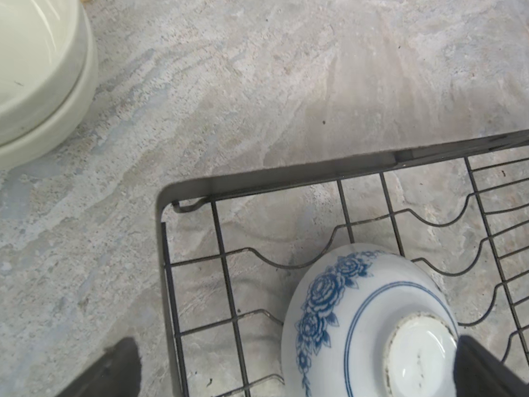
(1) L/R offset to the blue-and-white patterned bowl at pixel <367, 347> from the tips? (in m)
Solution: 0.034 metres to the right.
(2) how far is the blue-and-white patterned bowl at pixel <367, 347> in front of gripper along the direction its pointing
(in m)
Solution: Roughly 0.038 metres.
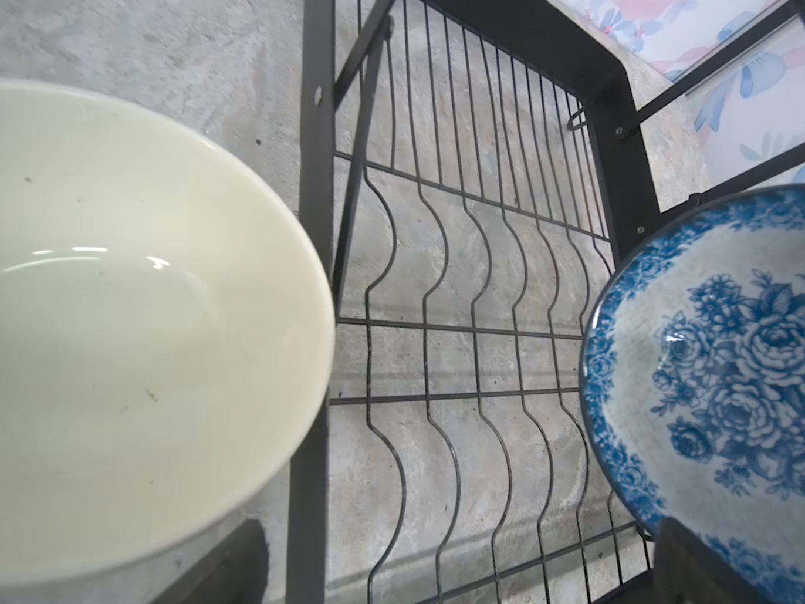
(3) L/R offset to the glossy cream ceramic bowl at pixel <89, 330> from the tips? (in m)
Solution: 0.148 metres to the left.
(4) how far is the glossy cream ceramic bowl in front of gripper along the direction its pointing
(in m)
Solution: Roughly 0.080 metres.
